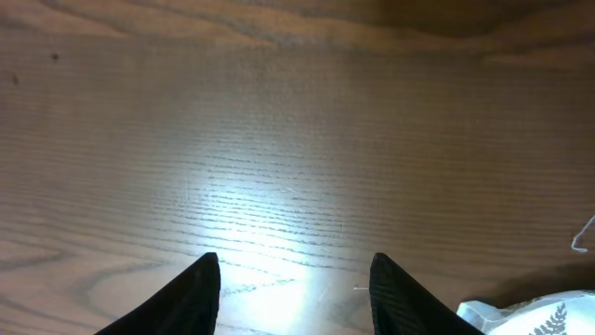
Must the jaws be moved left so they line up with the leaf-print cloth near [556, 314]? Answer yes or no.
Answer:
no
Vertical misalignment, gripper frame, to the leaf-print cloth: how much and which way?
Answer:
12.0 cm down
How far is it, along the gripper's heading, from the fingertips to the leaf-print cloth?
Answer:
8.5 cm
